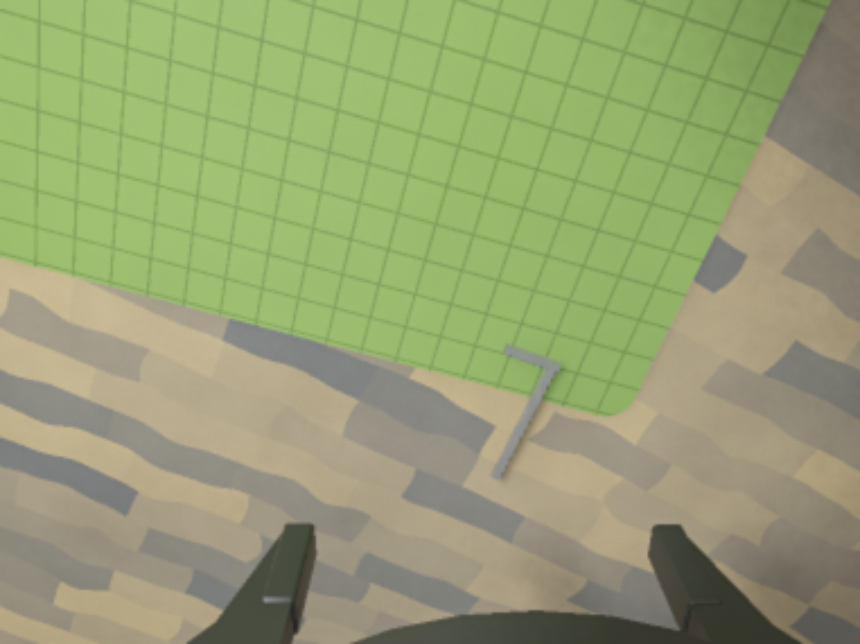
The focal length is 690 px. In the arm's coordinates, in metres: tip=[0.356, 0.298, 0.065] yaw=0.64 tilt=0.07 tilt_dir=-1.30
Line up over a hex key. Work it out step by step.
Hex key: pixel (531, 405)
Where the gripper would land: (470, 311)
Gap right in the picture ≈ 0.025 m
Gap up in the picture ≈ -0.036 m
Picture right, in the arm's axes = (cos(yaw), sin(yaw)) = (cos(0.64), sin(0.64)) = (0.802, 0.597)
Picture up, in the arm's axes = (-sin(yaw), cos(yaw)) = (-0.597, 0.802)
Move = gap right × picture right + gap up × picture up = 0.025 × (0.802, 0.597) + (-0.036) × (-0.597, 0.802) = (0.042, -0.014) m
New position = tip + move = (0.356, 0.298) + (0.042, -0.014) = (0.398, 0.284) m
Distance to move = √(0.042² + (-0.014)²) = 0.044 m
Lined up already (within 0.02 m)? 0.044 ≥ 0.02, so no
